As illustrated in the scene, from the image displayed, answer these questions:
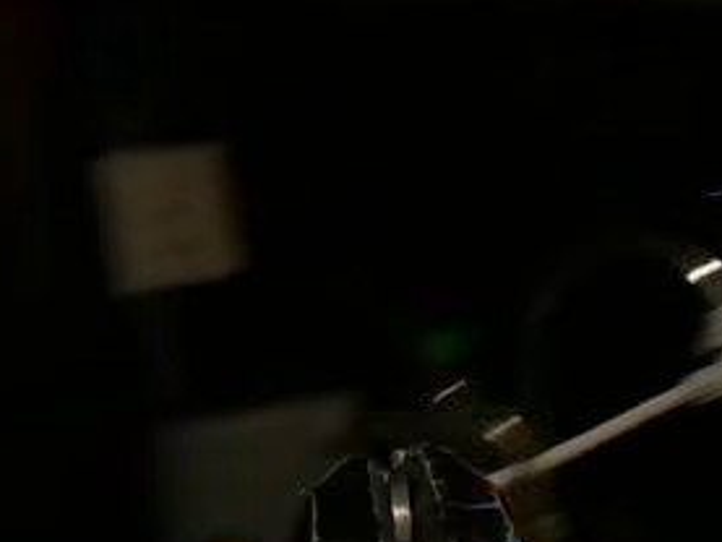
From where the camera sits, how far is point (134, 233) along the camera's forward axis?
0.667 m

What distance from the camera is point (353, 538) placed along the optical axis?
87mm

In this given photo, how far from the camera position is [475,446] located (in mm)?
621

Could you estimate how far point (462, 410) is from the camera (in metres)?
0.637

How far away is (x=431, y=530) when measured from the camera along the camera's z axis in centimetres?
8.8

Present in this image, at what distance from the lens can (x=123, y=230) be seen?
664 millimetres

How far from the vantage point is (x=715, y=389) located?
2.056 ft

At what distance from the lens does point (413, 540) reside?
3.49 inches
